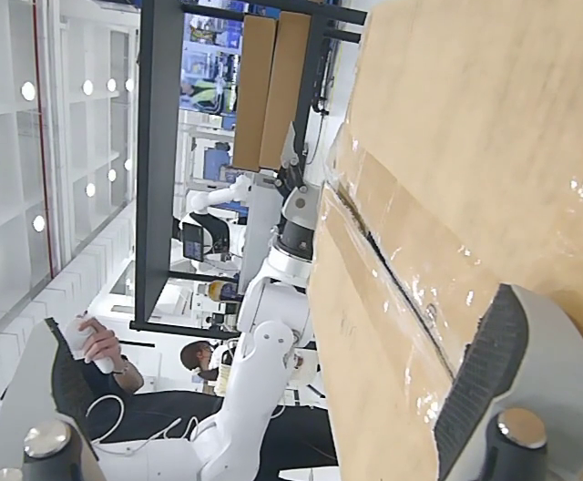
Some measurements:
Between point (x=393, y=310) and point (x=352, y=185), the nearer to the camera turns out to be point (x=393, y=310).
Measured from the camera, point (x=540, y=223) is 103mm away.
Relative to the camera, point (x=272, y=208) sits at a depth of 974mm.
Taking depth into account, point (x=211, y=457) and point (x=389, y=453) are 530mm apart.
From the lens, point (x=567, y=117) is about 99mm away.
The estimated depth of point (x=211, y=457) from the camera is 618mm.
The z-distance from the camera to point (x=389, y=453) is 167mm.
